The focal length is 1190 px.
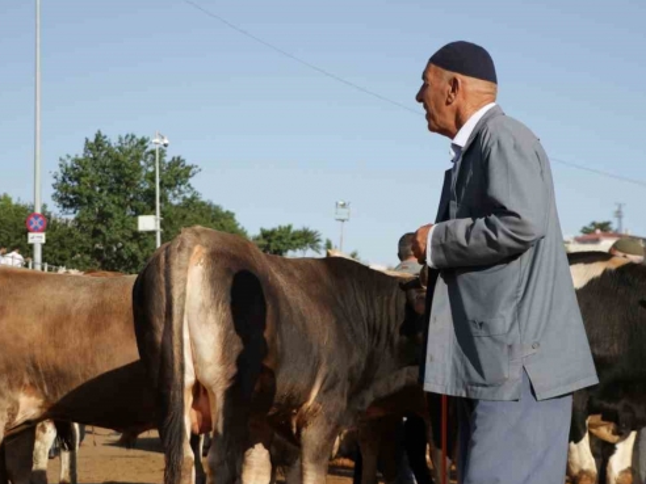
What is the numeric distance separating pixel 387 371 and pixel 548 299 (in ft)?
18.2

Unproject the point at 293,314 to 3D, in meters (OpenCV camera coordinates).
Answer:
(-0.21, 0.51, 8.41)

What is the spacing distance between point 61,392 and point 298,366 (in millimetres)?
2233

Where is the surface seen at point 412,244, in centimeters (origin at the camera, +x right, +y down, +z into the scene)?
(34, 1, 456)

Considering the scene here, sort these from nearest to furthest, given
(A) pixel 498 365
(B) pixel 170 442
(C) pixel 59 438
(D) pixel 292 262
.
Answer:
1. (A) pixel 498 365
2. (B) pixel 170 442
3. (D) pixel 292 262
4. (C) pixel 59 438

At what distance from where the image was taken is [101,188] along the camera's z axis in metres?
73.1

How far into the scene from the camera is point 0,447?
32.6 feet

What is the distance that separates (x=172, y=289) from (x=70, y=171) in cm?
6746

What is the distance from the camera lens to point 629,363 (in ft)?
30.9

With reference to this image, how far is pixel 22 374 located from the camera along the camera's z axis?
9421 millimetres

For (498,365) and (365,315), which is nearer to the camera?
(498,365)

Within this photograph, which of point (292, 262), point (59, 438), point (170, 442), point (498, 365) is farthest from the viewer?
point (59, 438)

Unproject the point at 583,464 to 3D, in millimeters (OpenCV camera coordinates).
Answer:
(1986, 1701, 9024)

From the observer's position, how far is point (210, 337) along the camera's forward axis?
7515 mm

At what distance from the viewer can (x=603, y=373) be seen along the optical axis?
9.38m

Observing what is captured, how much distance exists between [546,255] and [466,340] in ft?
1.47

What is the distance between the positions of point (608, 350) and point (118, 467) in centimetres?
788

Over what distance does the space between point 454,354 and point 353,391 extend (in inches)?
197

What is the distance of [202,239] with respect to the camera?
25.6ft

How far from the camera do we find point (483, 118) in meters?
4.67

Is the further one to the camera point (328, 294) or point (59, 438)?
point (59, 438)

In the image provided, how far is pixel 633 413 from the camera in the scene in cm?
934
